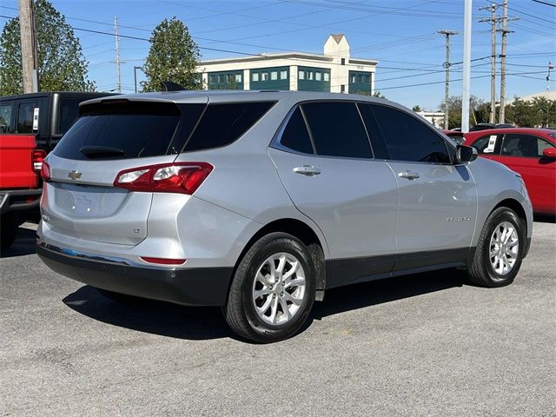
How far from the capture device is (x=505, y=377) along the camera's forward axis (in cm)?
420

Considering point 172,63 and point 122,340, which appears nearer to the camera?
point 122,340

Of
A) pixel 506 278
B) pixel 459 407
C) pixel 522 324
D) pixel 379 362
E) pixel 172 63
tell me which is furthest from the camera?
pixel 172 63

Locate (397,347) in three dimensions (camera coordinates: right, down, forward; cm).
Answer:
(84, 98, 475)

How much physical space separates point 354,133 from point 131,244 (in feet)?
6.89

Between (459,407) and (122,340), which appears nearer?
(459,407)

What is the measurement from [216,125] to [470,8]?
1774 centimetres

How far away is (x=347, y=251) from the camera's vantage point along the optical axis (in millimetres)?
5250

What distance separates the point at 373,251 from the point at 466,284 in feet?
6.17

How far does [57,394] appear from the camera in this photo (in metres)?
3.85

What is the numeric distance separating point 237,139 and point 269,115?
1.31 ft

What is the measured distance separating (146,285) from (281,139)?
1.45 metres

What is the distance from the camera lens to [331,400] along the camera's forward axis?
3.81 meters

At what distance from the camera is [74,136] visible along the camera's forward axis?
5.18 m

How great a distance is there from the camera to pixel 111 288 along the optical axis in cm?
464

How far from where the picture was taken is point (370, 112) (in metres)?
5.73

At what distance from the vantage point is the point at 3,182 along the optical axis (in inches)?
284

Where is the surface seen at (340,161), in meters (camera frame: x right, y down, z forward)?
(0.49, -0.37, 5.25)

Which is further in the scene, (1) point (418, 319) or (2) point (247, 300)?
(1) point (418, 319)

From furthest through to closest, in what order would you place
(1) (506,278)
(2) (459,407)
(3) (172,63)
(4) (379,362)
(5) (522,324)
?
(3) (172,63), (1) (506,278), (5) (522,324), (4) (379,362), (2) (459,407)

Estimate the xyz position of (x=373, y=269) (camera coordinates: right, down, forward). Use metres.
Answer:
(0.77, 0.50, 5.49)

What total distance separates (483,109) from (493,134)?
205 ft

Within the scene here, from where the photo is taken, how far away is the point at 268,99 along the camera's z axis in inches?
200
